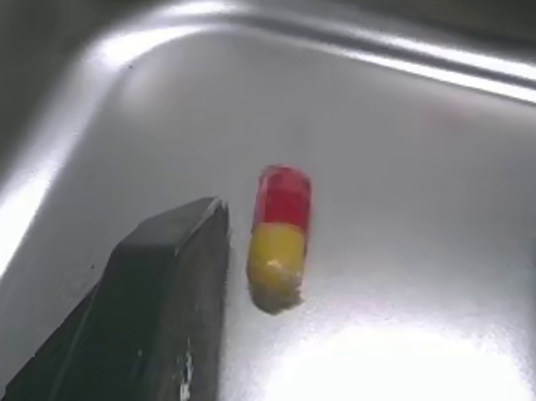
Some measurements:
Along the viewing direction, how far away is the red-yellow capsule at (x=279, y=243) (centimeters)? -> Around 9.8 centimeters.
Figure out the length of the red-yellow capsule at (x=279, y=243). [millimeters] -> Around 21 millimeters.
